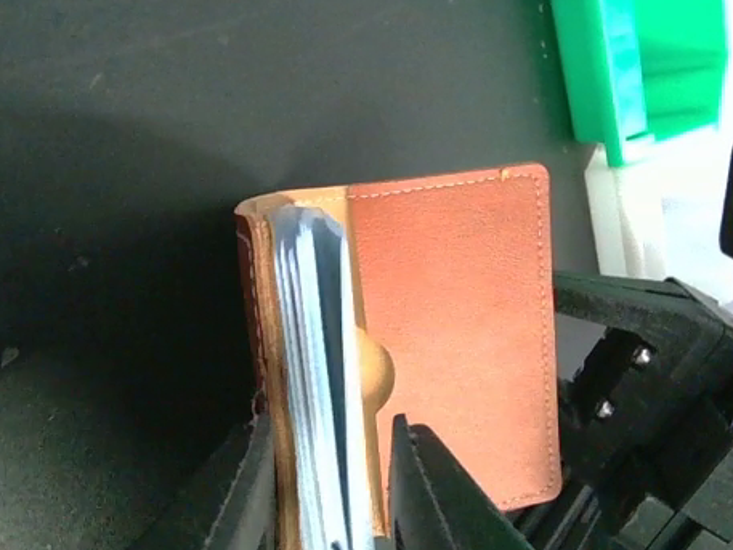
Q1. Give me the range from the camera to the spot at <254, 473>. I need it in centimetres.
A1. 7.6 centimeters

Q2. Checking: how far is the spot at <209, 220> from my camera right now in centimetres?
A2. 14.8 centimeters

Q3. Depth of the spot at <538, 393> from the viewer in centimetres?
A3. 17.0 centimeters

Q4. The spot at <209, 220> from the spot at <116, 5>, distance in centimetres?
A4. 5.1 centimeters

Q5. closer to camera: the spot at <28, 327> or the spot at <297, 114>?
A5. the spot at <28, 327>

